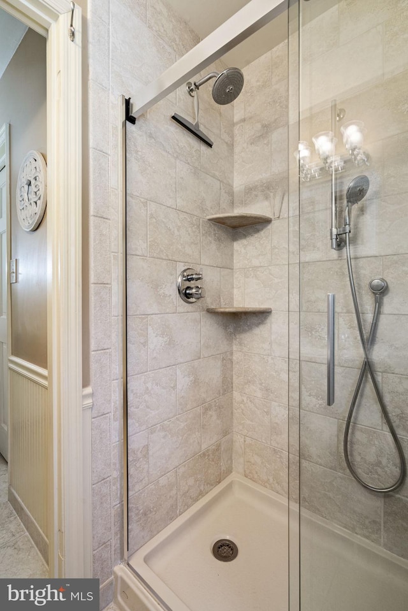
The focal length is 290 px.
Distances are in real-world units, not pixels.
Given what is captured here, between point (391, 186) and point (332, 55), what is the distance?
1.53 feet

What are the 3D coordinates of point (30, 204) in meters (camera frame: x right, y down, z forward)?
(-0.82, -0.48, 1.36)

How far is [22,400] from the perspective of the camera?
4.93 feet

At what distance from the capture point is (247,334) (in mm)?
1666

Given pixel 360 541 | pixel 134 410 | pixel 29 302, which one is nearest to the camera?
pixel 360 541

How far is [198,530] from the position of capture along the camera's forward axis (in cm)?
137

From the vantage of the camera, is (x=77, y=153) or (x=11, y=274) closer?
(x=77, y=153)

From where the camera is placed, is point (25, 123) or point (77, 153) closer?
point (77, 153)

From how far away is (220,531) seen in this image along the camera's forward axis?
4.49 feet

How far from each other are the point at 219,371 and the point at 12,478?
1324 millimetres

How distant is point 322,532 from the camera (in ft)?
2.86

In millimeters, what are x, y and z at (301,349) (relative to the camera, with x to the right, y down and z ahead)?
(321, 145, 943)

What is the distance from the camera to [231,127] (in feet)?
5.62

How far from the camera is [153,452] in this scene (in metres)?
1.24

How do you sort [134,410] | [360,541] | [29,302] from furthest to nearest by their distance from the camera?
[29,302] → [134,410] → [360,541]

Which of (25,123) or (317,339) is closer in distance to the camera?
(317,339)

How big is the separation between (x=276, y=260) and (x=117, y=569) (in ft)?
4.96

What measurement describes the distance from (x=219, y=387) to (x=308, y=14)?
1.55 metres

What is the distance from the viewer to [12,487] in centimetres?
162

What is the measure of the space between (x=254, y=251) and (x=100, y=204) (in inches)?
34.9

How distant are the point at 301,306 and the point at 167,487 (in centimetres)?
102

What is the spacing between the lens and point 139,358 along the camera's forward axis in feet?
3.88

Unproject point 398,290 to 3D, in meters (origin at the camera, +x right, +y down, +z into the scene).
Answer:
(0.60, -0.05, 0.88)
